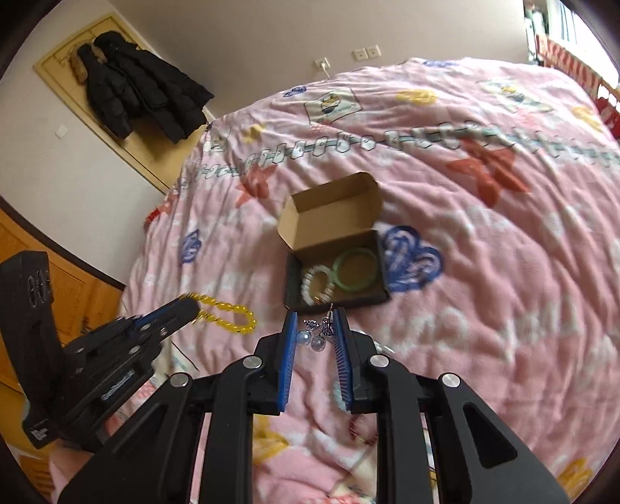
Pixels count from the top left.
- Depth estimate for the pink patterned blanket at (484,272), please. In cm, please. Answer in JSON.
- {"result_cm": 25.9}
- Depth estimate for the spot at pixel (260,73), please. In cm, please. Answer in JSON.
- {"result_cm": 149.8}
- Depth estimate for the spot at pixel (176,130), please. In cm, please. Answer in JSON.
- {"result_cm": 142.4}
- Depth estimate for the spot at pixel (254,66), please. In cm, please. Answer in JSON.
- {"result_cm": 144.7}
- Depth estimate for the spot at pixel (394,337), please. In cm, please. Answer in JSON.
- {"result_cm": 28.9}
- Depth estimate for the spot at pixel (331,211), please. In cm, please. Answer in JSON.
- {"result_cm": 42.6}
